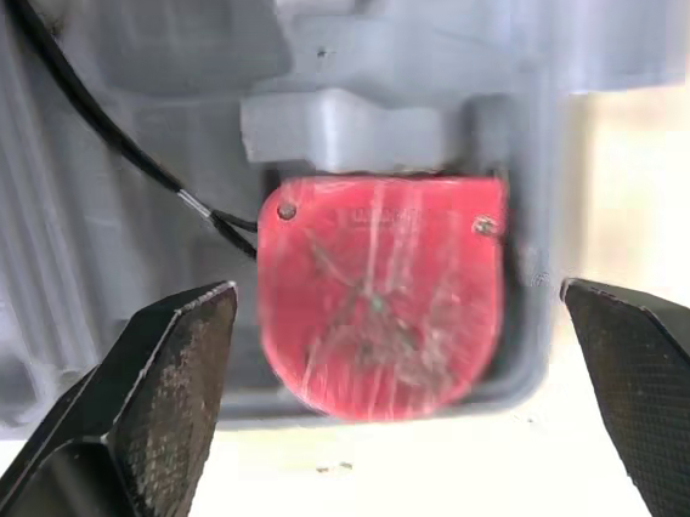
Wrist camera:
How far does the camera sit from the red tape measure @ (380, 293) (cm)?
approx. 10.4 centimetres
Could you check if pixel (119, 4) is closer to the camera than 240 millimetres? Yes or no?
yes
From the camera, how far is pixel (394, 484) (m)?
approx. 0.153 metres
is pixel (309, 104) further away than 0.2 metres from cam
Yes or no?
no
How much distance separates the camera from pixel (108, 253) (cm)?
approx. 11.3 centimetres
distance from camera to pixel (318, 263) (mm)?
approx. 104 millimetres
